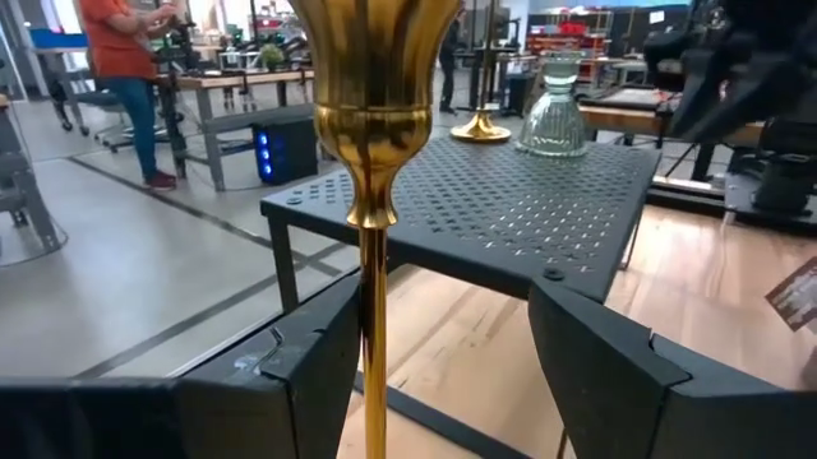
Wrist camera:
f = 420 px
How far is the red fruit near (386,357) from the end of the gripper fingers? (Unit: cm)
This image doesn't seem to have a red fruit in it.
